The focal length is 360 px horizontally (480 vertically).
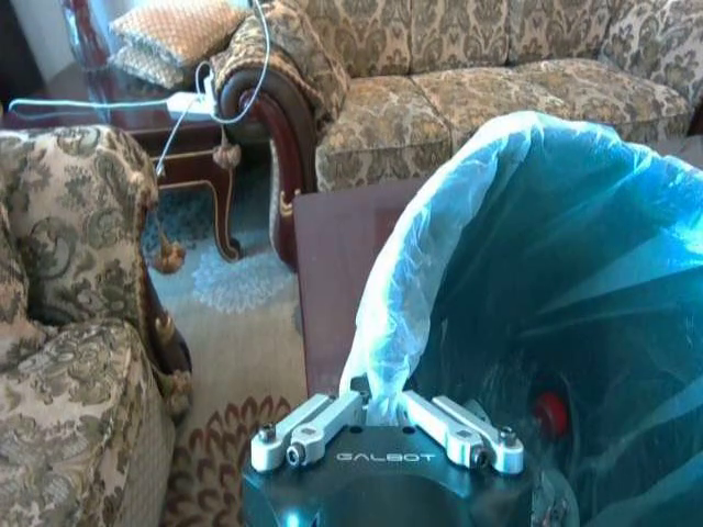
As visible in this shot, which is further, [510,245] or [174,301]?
[174,301]

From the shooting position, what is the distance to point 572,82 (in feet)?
5.268

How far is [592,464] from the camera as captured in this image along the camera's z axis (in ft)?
0.915

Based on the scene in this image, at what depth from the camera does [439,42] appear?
1.736 metres

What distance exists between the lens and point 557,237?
0.264 m

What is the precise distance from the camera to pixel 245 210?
1.564m

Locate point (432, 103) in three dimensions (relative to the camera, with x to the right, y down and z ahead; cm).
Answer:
(31.8, -51.8, 151.4)

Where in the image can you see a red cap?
(551, 412)

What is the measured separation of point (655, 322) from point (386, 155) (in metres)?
1.117

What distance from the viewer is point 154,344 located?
898 mm

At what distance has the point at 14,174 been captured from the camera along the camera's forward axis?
712mm

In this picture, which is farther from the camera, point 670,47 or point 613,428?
point 670,47

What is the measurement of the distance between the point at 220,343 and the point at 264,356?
17.2cm

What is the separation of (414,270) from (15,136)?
3.199 ft

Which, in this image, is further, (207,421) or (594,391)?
(207,421)

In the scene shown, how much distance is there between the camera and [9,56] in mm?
1654

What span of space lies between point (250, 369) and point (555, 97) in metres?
1.477

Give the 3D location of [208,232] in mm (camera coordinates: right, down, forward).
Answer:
(-693, -117, 1641)
